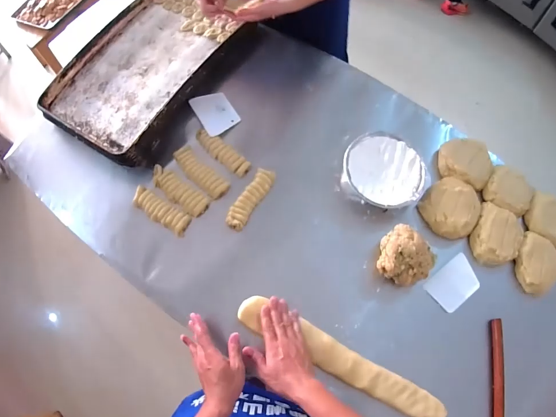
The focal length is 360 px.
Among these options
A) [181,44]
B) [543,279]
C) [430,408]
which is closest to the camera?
[430,408]

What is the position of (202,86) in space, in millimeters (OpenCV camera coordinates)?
(-198, -322, 881)

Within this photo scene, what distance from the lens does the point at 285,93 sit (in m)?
0.95

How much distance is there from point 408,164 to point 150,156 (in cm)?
62.9

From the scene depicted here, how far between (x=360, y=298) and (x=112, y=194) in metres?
0.63

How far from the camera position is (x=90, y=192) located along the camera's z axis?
2.639 ft

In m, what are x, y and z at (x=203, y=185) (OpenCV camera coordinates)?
(-0.168, -0.054, 0.794)

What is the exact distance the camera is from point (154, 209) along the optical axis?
76.7 cm

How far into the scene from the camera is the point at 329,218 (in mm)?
779

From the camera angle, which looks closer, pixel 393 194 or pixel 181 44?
pixel 393 194

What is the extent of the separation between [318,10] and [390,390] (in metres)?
0.99

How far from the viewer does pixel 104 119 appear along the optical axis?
82.7cm

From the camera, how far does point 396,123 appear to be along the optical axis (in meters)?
0.87

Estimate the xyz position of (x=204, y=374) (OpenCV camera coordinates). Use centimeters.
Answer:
(-12.9, 28.1, 55.2)

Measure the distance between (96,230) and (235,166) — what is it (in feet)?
1.21

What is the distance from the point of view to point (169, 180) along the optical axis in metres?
0.79

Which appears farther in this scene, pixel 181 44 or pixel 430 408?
pixel 181 44

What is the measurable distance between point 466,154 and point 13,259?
213.2 cm

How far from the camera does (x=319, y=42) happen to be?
0.96 meters

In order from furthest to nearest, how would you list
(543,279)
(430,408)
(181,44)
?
(181,44), (543,279), (430,408)

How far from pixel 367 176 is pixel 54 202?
78.6 cm

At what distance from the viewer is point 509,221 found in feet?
2.37
